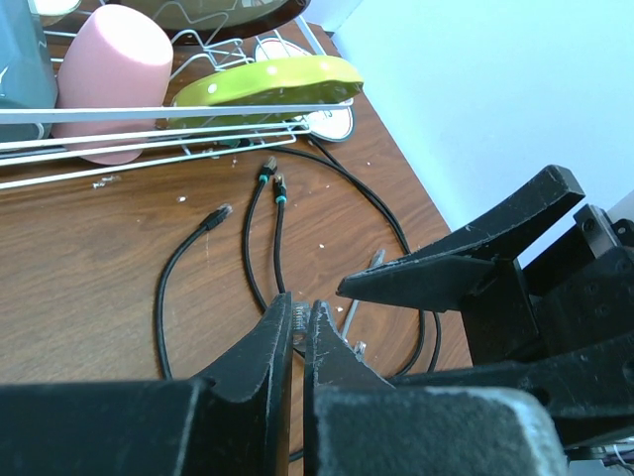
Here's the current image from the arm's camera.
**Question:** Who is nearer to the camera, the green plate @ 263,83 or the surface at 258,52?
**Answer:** green plate @ 263,83

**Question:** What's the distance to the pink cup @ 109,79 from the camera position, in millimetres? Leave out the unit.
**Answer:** 266

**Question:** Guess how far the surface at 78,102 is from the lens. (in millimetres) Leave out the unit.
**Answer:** 279

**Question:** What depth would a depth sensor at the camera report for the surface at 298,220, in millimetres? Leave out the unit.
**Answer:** 487

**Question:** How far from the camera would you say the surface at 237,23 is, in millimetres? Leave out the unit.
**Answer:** 445

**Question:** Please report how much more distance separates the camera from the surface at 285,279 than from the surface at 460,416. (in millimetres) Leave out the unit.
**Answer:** 397

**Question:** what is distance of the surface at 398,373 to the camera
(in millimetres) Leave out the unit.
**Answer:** 474

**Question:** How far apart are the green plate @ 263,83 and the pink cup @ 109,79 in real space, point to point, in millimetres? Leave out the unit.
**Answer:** 106

